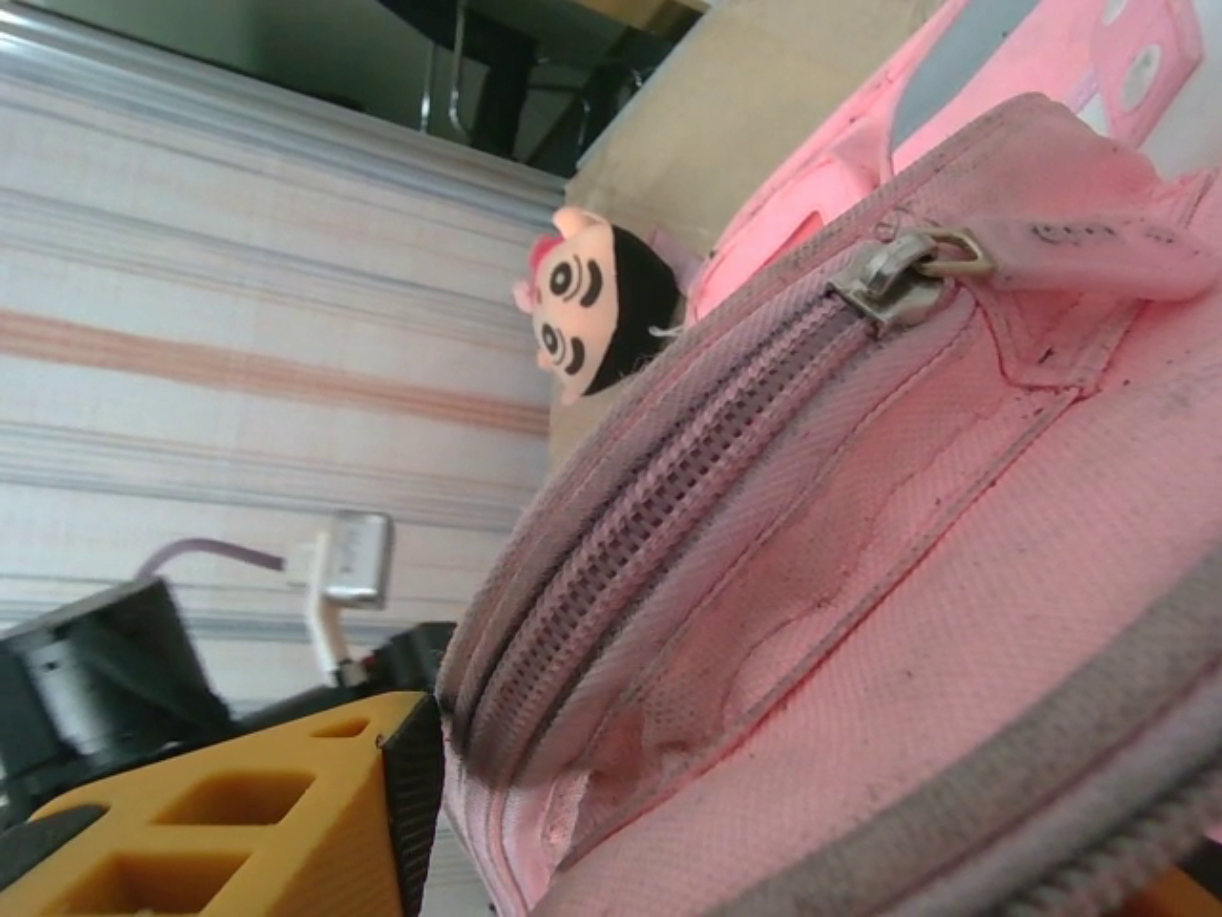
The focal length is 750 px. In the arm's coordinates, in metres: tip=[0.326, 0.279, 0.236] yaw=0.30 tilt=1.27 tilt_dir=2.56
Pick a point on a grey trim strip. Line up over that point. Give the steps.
Grey trim strip: at (1138, 702)
Where the gripper would land: (622, 740)
Error right in the image: about 0.058 m
Error up in the image: about 0.001 m
Image right, in the arm's axes = (cos(yaw), sin(yaw)) = (cos(0.30), sin(0.30)) = (0.955, 0.296)
Image up, in the arm's axes = (-sin(yaw), cos(yaw)) = (-0.296, 0.955)
Move = error right * image right + error up * image up = 0.058 * (0.955, 0.296) + 0.001 * (-0.296, 0.955) = (0.055, 0.018) m
Goal = tip + move = (0.326, 0.279) + (0.055, 0.018) = (0.381, 0.297) m
Length of the move = sqrt(0.055^2 + 0.018^2) = 0.058 m
Lined up before the move (within 0.02 m)? 0.058 >= 0.02, so no
